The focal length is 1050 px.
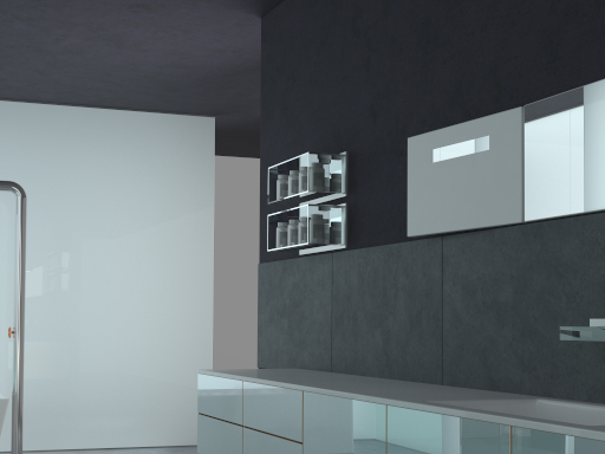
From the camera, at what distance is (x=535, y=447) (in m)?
3.42

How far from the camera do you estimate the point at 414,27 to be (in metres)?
5.94

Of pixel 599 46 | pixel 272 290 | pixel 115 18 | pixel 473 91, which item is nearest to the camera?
pixel 599 46

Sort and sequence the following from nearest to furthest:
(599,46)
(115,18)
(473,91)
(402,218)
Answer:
(599,46) → (473,91) → (402,218) → (115,18)

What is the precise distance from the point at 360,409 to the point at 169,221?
7473 mm

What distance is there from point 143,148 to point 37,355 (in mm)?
2587

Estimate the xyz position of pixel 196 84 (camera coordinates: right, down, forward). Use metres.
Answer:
(-1.06, -1.43, 10.57)

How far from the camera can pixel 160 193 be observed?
466 inches

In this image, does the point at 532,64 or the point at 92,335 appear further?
the point at 92,335

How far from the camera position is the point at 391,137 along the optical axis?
6133mm

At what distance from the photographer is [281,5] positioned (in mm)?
7899

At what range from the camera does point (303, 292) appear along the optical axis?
7232 millimetres

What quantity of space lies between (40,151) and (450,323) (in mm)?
7110

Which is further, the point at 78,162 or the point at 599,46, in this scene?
the point at 78,162

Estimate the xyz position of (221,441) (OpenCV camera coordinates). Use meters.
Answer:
(-0.50, 1.34, 6.46)

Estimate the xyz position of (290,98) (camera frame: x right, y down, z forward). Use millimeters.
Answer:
(-92, -928, 7666)

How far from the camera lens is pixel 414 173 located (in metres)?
5.59

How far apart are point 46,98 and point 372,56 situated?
228 inches

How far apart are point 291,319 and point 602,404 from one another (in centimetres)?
347

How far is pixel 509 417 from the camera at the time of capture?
11.7 ft

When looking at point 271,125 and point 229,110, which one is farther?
point 229,110

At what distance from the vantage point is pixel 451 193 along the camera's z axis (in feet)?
17.4

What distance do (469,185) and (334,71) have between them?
6.69 feet
